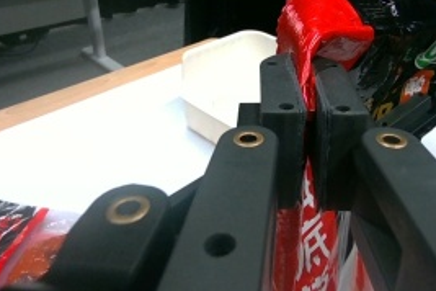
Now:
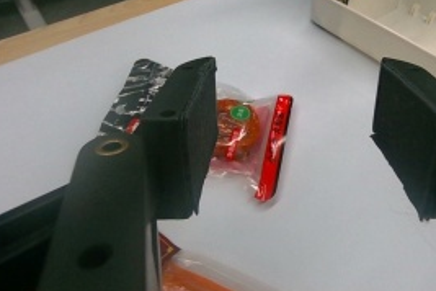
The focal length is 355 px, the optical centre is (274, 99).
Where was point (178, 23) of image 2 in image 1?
[38, 140]
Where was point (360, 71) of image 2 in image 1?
hidden
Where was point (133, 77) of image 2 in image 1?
out of view
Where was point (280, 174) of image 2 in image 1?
out of view
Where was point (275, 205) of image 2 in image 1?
out of view
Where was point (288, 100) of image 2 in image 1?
hidden
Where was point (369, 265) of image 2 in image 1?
out of view
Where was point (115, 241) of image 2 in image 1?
on the gripper
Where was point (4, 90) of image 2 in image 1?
out of view
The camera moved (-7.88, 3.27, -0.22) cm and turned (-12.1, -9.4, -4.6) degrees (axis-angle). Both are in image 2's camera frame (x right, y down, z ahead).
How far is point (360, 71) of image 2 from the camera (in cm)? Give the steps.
Same point in image 1: hidden, so can't triangulate
Estimated depth ~ 39.1 cm
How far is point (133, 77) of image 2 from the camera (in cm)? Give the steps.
Same point in image 1: out of view, so can't triangulate
Estimated depth ~ 33.0 cm
